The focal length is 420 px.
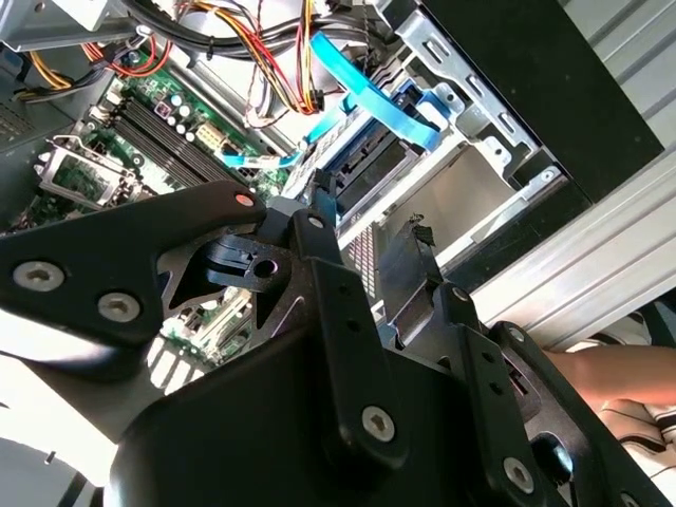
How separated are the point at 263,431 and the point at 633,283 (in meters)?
0.486

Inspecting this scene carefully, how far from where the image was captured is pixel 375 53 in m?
0.282

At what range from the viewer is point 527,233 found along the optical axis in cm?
20.9

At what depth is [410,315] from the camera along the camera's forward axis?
128mm

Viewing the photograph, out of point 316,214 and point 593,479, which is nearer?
point 593,479

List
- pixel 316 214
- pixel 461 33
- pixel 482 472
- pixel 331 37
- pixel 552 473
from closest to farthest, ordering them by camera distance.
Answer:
pixel 482 472, pixel 552 473, pixel 316 214, pixel 461 33, pixel 331 37

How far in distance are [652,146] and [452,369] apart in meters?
0.165

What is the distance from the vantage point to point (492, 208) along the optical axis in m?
0.220

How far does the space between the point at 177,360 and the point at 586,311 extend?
457 mm

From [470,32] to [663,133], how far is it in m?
0.296

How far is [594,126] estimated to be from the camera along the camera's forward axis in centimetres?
18.2

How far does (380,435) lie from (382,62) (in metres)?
0.276

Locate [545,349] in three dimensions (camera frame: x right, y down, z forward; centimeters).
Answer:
(24.0, 11.3, 47.7)

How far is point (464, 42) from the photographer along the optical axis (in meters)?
0.168

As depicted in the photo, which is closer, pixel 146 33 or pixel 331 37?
pixel 331 37

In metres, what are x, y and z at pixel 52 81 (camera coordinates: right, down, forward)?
(-0.203, -0.121, 0.295)

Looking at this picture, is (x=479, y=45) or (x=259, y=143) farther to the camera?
(x=259, y=143)

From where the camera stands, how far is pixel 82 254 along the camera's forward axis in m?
0.070

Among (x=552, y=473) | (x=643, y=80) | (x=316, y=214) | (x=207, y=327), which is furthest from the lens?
(x=207, y=327)

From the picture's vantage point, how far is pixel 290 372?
7.3 cm

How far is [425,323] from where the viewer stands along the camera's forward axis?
119 millimetres

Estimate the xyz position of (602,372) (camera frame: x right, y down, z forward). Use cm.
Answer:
(30.5, 13.9, 47.4)

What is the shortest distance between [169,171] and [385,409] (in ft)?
1.157
